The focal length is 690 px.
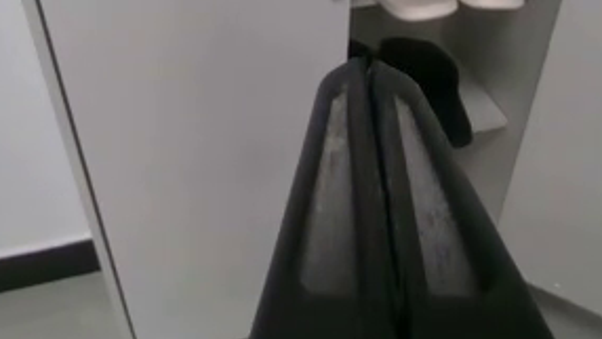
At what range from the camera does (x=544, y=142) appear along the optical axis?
0.866 meters

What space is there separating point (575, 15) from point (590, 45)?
0.132 feet

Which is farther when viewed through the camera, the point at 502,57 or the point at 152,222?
the point at 502,57

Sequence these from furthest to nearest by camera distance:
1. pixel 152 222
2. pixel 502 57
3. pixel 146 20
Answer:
1. pixel 502 57
2. pixel 152 222
3. pixel 146 20

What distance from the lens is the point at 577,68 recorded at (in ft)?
2.562

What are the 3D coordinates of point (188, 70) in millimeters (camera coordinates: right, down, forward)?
(-105, -93, 634)

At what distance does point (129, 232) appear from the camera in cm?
75.9

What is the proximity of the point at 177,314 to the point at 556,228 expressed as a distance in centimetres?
52.2

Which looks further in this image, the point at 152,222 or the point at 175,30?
the point at 152,222

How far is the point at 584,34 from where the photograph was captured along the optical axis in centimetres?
75.1

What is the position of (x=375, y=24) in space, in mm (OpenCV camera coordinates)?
(116, -225, 1044)

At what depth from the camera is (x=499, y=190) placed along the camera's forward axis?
97.8 centimetres

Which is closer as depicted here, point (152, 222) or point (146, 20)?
point (146, 20)

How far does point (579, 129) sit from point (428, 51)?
0.257 m

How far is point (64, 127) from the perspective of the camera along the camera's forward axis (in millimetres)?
628

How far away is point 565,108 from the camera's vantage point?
82.1 cm

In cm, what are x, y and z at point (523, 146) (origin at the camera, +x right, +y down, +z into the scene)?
(28.9, -3.1, 88.5)

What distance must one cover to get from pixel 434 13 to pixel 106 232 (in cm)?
41.5

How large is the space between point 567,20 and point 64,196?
31.38 inches

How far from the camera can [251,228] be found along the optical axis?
824 millimetres

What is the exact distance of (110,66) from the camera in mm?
602

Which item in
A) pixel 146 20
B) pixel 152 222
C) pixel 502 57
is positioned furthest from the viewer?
pixel 502 57

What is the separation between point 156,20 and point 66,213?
0.645 metres
